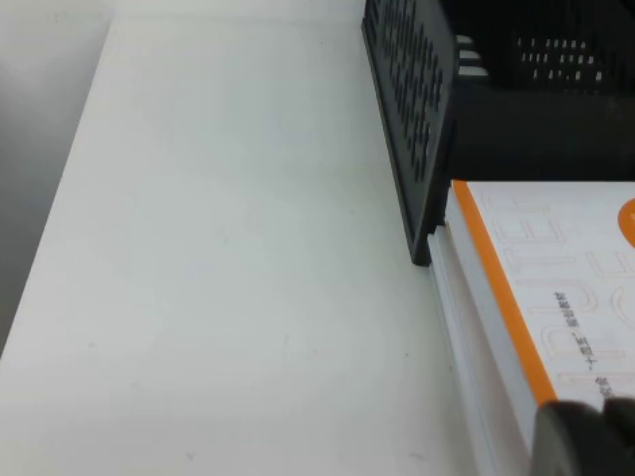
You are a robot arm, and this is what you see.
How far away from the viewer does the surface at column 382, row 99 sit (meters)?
0.515 m
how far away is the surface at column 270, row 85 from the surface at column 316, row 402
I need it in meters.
0.269 m
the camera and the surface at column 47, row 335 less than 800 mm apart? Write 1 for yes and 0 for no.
1
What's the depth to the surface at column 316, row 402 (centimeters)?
32.4 cm
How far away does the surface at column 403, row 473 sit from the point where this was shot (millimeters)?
301 mm
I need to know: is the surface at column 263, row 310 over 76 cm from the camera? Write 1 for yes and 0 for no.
0
